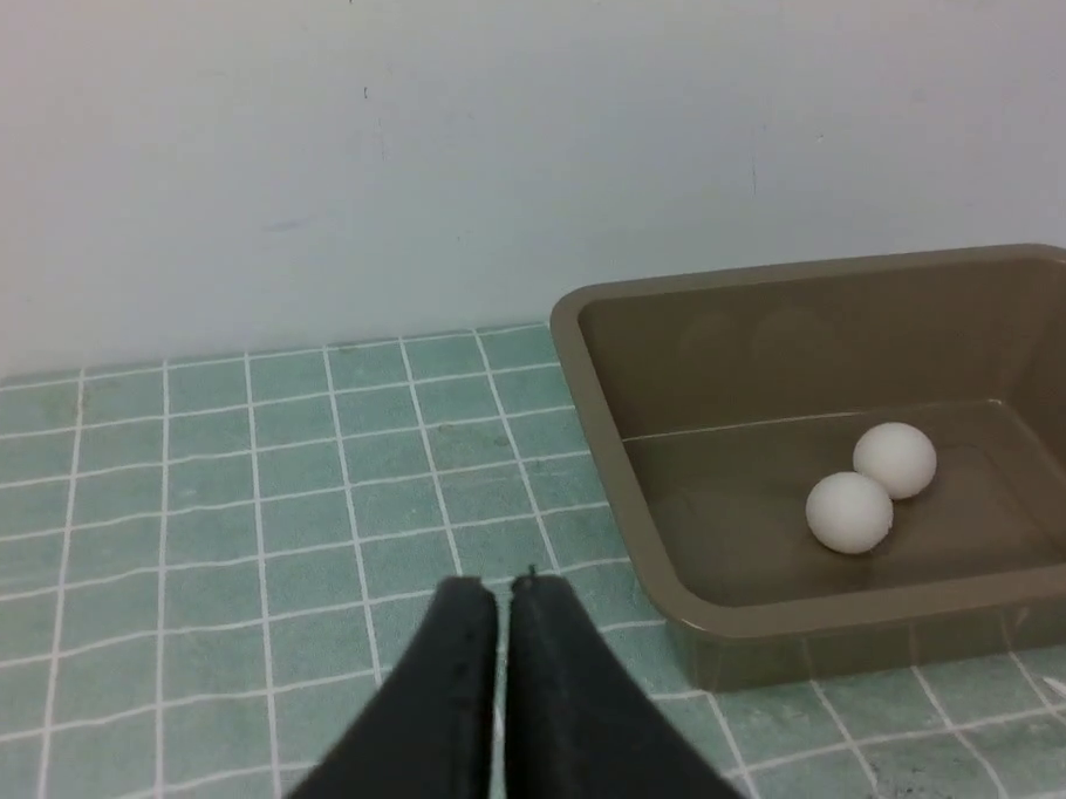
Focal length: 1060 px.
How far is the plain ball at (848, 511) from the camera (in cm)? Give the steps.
Physical size ~ 3.9 cm
Edge pixels: (831, 548), (866, 477)
Size in pixels = sqrt((866 - 831)**2 + (548 - 477)**2) = 79 px
Distance = focal length * physical size / size in pixels = 1060 * 3.9 / 79 = 52.3 cm
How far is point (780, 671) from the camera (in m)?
0.46
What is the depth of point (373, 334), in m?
0.67
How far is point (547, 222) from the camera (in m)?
0.64
